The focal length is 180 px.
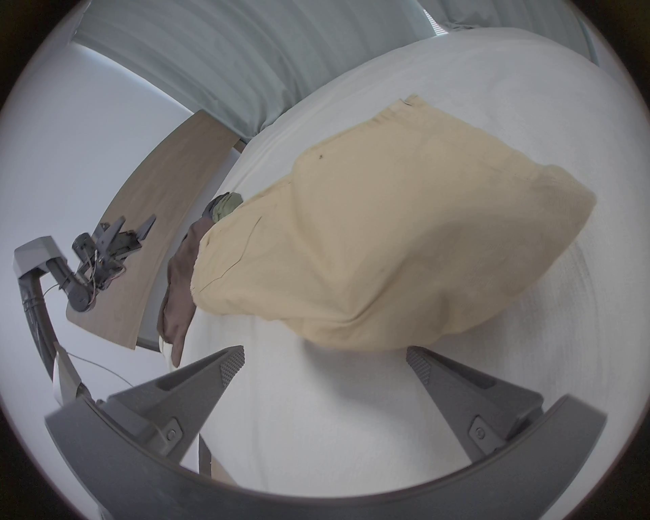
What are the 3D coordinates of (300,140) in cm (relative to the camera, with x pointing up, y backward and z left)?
(29.1, -37.2, 5.8)

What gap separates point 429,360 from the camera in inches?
2.60

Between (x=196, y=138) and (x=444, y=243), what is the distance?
1.42 m

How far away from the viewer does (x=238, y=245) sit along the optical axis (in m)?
0.21

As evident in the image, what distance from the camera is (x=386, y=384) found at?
8.9 centimetres

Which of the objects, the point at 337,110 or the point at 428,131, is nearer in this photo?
the point at 428,131

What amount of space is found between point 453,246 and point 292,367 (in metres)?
0.15

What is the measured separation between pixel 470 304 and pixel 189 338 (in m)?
0.47

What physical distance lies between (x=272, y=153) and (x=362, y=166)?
0.42m

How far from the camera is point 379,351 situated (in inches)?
3.96

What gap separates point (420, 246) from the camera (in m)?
0.11

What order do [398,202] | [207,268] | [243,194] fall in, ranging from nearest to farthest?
[398,202]
[207,268]
[243,194]

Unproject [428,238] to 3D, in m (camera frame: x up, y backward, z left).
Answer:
(0.015, -0.108, -0.072)

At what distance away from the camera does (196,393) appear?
0.151 ft

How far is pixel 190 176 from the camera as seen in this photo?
0.82 meters

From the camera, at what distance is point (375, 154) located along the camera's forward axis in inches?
6.93

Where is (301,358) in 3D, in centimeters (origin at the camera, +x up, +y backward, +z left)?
(-8.1, -13.4, 1.8)

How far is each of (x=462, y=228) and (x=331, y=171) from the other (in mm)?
156

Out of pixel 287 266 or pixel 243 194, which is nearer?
pixel 287 266

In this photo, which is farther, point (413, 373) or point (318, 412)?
point (318, 412)

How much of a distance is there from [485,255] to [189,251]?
1.864 ft

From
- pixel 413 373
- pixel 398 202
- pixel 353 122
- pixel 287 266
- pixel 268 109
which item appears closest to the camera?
pixel 413 373

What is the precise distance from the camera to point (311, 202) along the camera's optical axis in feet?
0.61
